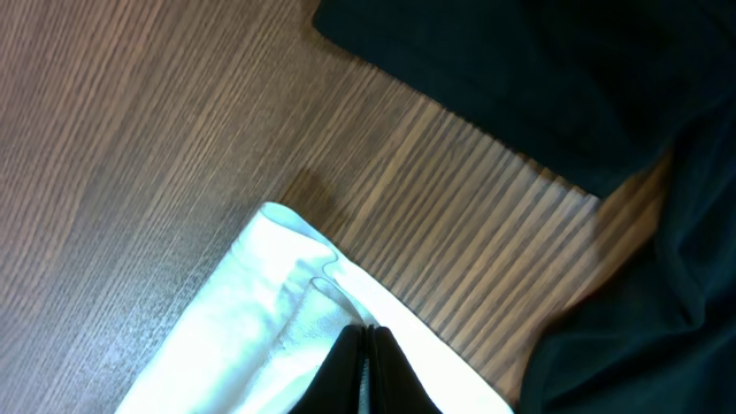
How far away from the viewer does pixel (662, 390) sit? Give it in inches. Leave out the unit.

7.0

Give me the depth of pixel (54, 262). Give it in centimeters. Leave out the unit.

19.3

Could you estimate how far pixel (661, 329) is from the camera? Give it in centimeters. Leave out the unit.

16.4

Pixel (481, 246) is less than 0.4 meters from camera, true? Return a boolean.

true

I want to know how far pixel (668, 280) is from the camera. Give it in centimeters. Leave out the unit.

16.0

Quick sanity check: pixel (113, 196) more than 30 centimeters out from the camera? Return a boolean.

false

